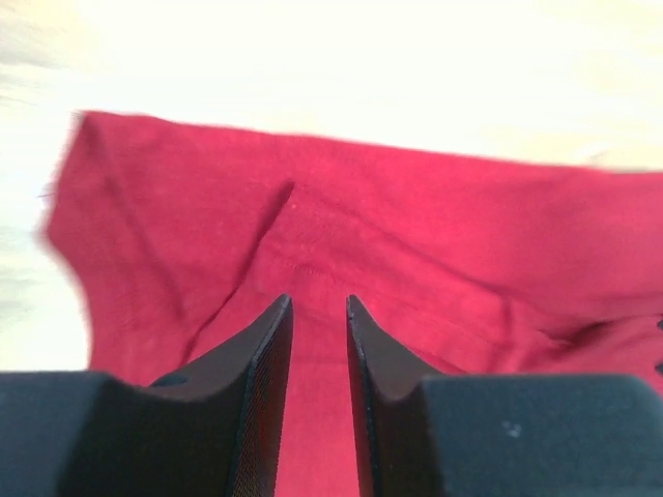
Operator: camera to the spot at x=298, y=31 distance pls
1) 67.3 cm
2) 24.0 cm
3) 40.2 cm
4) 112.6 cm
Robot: 2) 24.0 cm
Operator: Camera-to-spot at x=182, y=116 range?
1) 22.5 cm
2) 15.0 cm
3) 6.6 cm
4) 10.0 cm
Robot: 1) 22.5 cm
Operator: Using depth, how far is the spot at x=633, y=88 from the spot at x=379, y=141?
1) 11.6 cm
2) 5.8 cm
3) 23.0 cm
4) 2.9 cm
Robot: 3) 23.0 cm
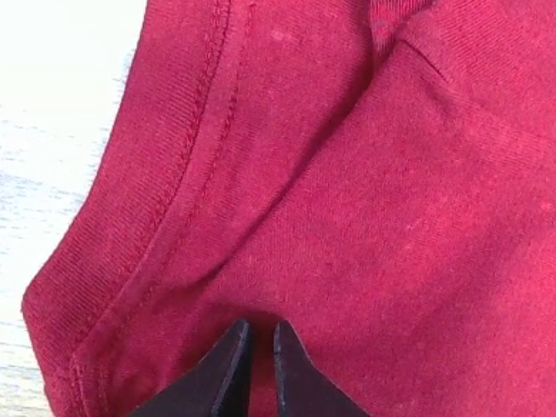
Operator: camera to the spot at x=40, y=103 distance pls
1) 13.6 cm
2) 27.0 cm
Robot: 1) 13.6 cm
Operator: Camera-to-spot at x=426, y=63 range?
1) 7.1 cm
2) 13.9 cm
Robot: 2) 13.9 cm
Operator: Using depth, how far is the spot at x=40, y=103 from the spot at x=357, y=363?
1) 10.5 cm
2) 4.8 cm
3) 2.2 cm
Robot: 1) 10.5 cm
